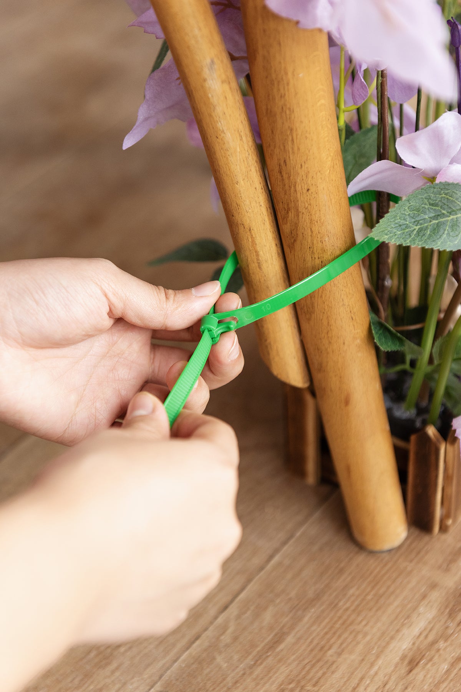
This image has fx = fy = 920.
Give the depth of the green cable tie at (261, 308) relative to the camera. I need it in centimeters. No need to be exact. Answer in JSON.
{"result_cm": 48}

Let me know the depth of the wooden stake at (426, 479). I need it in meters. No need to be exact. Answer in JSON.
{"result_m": 0.56}

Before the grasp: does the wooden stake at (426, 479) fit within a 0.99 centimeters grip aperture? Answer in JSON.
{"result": false}

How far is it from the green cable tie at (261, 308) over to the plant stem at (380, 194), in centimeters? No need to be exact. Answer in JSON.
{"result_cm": 10}

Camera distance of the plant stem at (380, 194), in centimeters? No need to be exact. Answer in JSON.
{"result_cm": 51}

